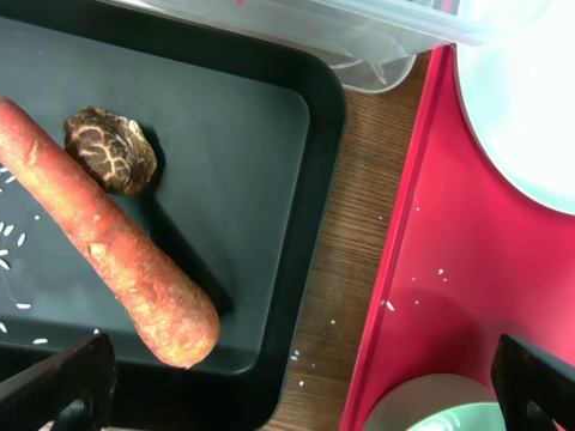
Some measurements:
**Question:** The surface at 73,129 and the surface at 300,343: which one is nearer to the camera?
**Answer:** The surface at 73,129

**Question:** The surface at 472,302 and the surface at 192,28: which one is nearer to the camera?
**Answer:** The surface at 192,28

**Question:** How far away does the surface at 170,216 sit from the point where this was shot? Round it. Spell it out.
**Answer:** Twenty-one centimetres

